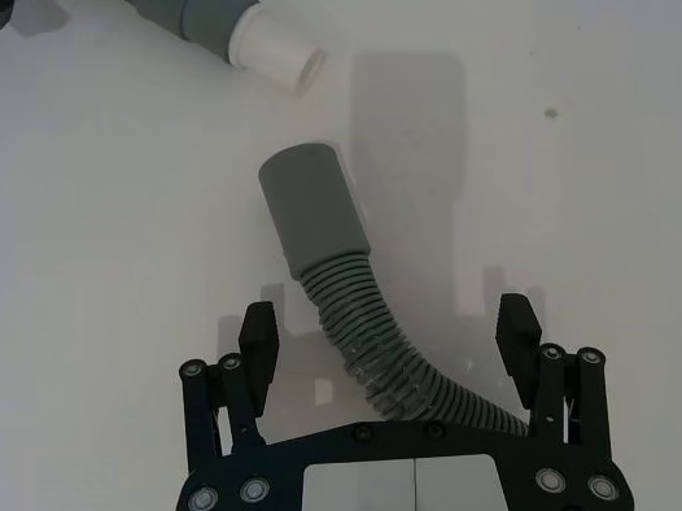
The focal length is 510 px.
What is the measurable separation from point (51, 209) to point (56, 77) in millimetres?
53

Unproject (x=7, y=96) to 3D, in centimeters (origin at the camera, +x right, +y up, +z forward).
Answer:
(-12.4, 5.9, 19.6)

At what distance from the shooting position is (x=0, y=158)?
0.622 feet

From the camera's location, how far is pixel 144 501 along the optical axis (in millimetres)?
163

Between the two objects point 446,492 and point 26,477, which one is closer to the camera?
point 446,492

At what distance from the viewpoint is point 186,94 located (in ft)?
0.640

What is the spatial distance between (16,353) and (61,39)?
0.119 metres

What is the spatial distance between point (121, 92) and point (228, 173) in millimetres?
52

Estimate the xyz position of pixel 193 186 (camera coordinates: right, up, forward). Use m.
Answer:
(-0.053, 0.025, 0.187)

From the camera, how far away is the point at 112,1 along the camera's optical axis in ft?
0.677

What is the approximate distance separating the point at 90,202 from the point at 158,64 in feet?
0.194

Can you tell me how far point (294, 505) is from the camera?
0.102 meters

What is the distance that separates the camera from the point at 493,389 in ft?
0.577

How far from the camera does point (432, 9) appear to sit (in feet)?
0.690

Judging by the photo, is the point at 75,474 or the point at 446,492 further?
the point at 75,474

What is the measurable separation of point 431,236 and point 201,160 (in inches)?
3.48

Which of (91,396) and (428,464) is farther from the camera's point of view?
(91,396)

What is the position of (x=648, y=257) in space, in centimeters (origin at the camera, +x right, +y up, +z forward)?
(11.5, -0.1, 18.3)

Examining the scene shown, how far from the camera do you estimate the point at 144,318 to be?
0.177 m

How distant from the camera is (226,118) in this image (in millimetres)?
194

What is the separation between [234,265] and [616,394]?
0.465 feet
